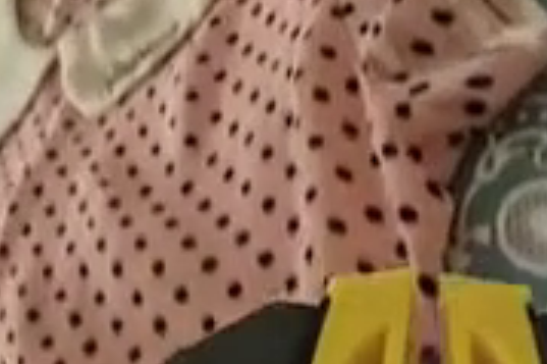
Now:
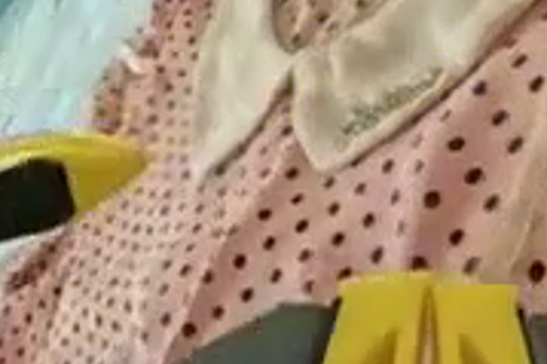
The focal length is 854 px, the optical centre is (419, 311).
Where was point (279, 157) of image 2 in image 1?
[53, 118]
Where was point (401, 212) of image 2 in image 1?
[171, 114]
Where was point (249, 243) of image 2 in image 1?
[44, 175]
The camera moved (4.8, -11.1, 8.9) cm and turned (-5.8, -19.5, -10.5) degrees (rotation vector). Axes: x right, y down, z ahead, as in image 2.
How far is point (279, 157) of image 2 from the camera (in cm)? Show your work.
Match in image 1: (53, 118)
Lens distortion: too large to triangulate
Depth by eye ≈ 41.3 cm
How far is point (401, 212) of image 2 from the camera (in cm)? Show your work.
Match in image 1: (171, 114)
Lens distortion: too large to triangulate
Depth by eye ≈ 32.5 cm
